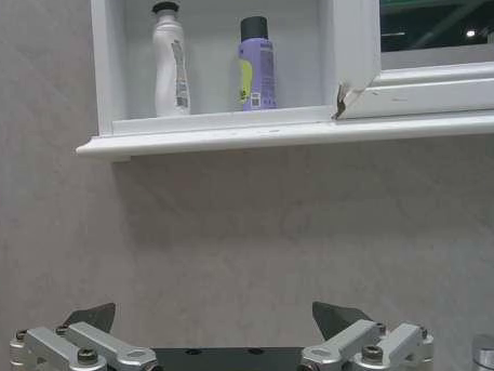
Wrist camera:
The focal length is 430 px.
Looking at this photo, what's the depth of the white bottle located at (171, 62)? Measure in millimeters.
That's 404 millimeters.
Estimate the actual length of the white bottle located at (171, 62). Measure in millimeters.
Probably 112 millimeters.
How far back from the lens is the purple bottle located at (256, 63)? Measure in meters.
Depth: 0.401 meters.
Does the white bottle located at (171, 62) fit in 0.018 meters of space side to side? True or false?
false
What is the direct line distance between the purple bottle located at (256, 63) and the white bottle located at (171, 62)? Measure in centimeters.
I'd say 8.0 centimeters.
